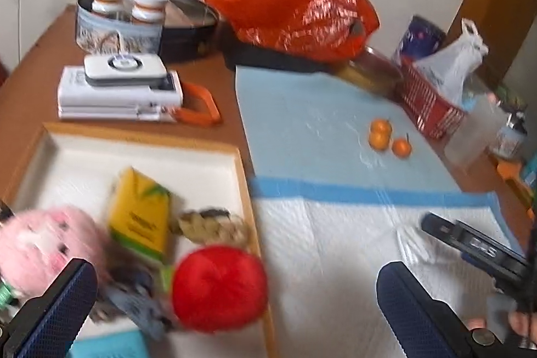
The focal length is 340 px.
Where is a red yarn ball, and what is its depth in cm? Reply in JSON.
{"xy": [220, 285], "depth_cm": 21.6}
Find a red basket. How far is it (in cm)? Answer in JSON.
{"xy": [434, 115], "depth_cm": 58.4}
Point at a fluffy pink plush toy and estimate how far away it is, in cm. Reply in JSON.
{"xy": [35, 244], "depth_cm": 17.3}
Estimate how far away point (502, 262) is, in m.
0.195
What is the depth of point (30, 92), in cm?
37.5
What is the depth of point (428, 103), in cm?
59.5
